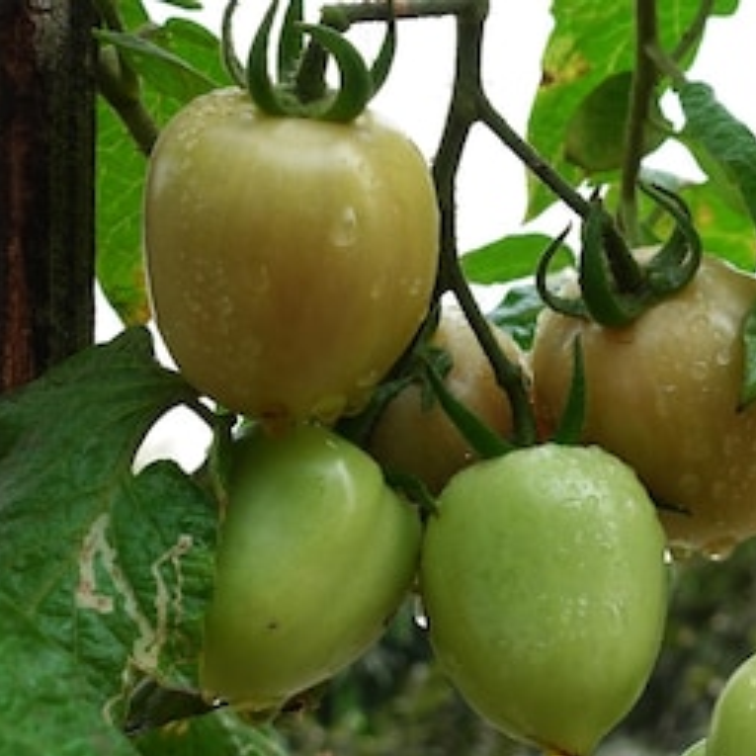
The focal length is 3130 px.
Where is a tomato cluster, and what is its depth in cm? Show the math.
Pixel: (443, 422)
Edges: (146, 191), (662, 624)
Size in the image = sqrt((662 - 146)^2 + (624 - 191)^2) = 674 px
True size: about 11.9 cm
Depth = focal length * true size / size in the image = 3130 * 11.9 / 674 = 55.3 cm
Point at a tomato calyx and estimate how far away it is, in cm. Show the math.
Pixel: (621, 265)
Edges: (544, 300), (695, 229)
Size in the image = sqrt((695 - 544)^2 + (300 - 229)^2) = 167 px
True size: about 3.2 cm
Depth = focal length * true size / size in the image = 3130 * 3.2 / 167 = 60.0 cm
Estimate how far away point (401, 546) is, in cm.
56.7
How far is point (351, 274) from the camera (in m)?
0.542
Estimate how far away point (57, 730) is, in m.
0.480
